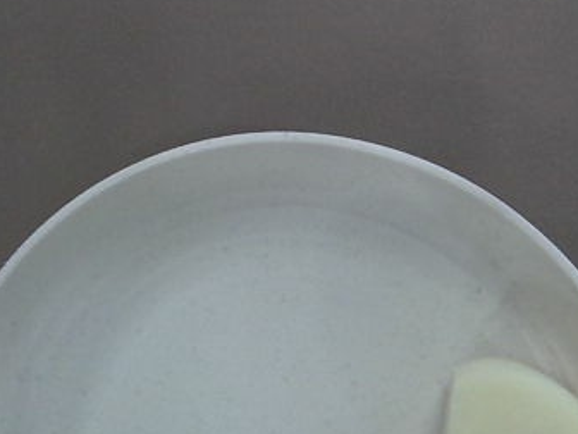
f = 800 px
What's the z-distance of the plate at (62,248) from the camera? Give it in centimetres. 23.0
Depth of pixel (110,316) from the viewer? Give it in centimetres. 23.9
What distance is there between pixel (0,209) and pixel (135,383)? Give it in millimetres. 72
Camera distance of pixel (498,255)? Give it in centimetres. 22.2
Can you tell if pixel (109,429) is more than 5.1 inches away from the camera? yes
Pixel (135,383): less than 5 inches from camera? no
